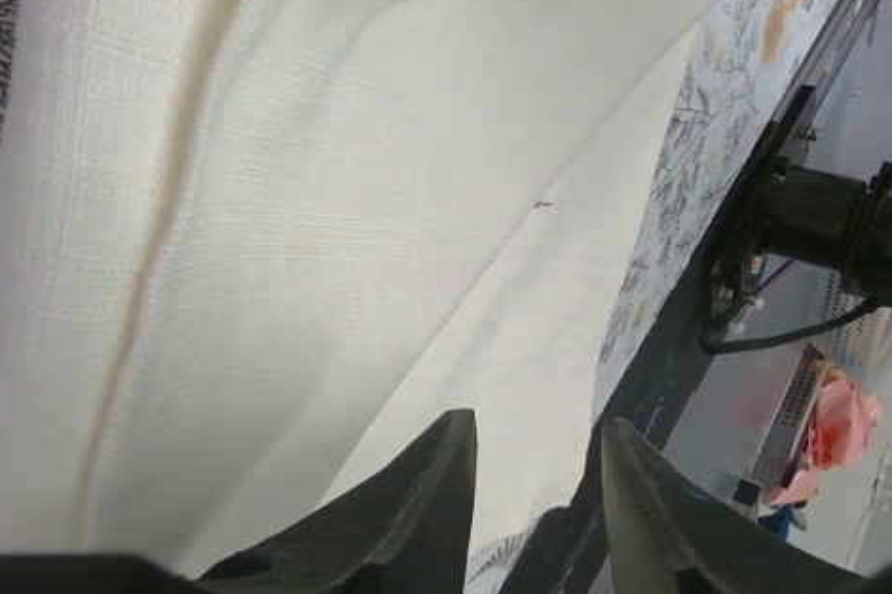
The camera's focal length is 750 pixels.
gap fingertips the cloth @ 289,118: 8.0 centimeters
